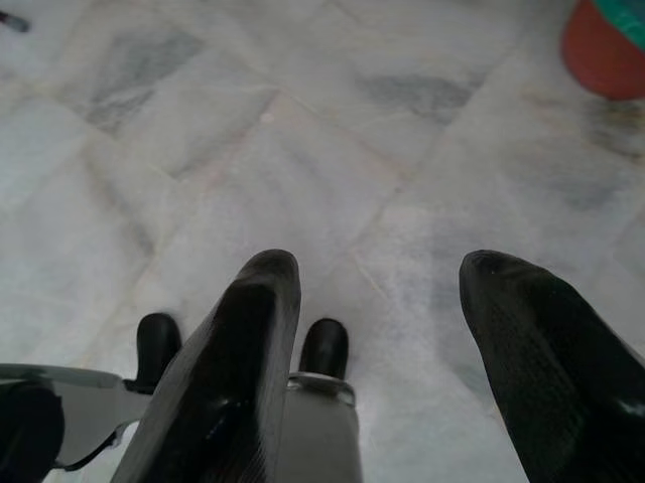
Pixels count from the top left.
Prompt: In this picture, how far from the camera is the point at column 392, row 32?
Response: It's about 0.746 m away.

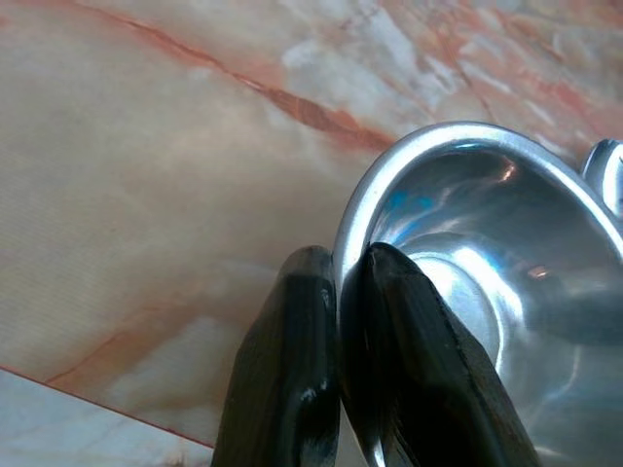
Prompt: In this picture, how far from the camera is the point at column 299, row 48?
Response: It's about 0.207 m away.

